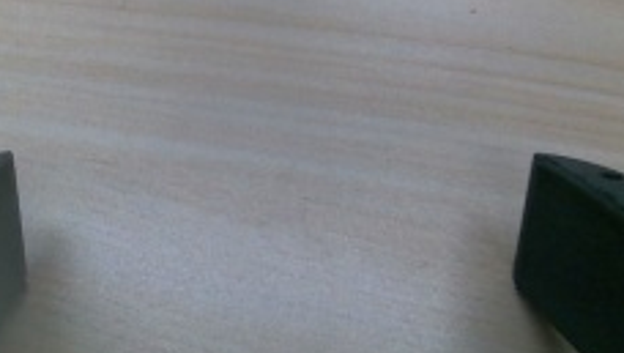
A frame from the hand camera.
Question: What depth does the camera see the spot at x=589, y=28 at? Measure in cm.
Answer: 13.9 cm

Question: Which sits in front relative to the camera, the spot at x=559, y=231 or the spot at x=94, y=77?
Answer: The spot at x=559, y=231

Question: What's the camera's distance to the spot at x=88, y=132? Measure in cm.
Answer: 10.9 cm

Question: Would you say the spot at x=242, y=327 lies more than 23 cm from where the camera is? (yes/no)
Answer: No

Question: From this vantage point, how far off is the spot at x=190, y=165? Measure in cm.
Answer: 11.0 cm

